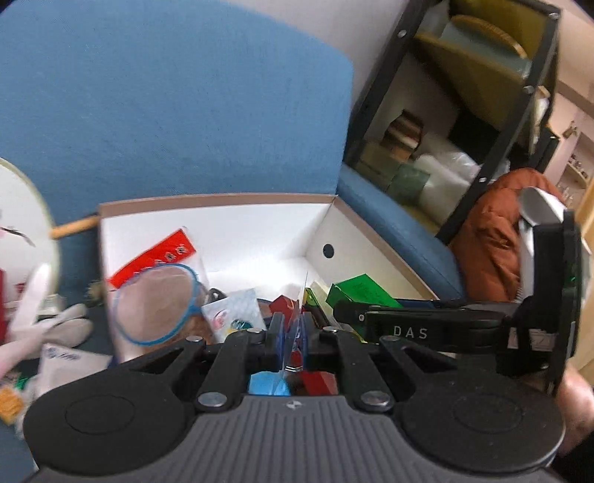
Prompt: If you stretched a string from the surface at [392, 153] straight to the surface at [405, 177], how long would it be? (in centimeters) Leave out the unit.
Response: 5.6

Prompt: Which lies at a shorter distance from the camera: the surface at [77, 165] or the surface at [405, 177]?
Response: surface at [77, 165]

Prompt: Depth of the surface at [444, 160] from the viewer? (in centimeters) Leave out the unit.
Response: 61.2

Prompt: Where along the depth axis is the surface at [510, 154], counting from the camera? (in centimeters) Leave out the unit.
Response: 64.2

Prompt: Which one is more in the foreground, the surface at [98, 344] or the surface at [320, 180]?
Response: surface at [98, 344]

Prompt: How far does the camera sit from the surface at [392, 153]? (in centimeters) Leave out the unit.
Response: 51.4

